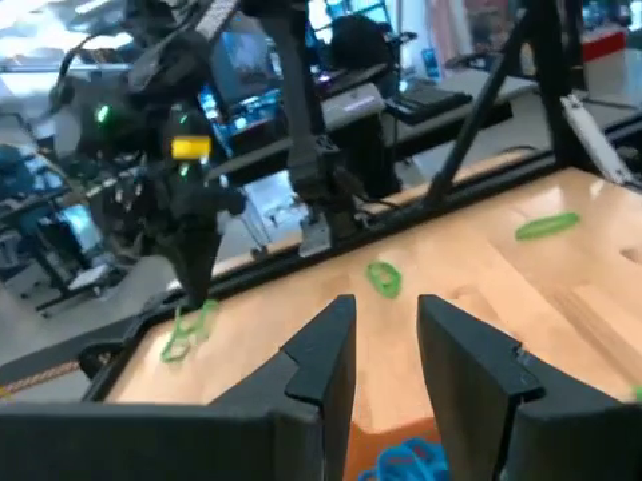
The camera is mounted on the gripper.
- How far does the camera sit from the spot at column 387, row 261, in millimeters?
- Around 607 mm.
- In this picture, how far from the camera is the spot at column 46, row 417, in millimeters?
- It's 36 mm away.
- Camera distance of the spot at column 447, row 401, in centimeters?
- Around 8.6 cm.
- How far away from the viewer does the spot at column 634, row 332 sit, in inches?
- The camera is 12.8 in from the spot at column 634, row 332.
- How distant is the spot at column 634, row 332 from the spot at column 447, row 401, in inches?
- Estimated: 13.1 in.
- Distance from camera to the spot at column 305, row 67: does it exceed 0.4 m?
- Yes.
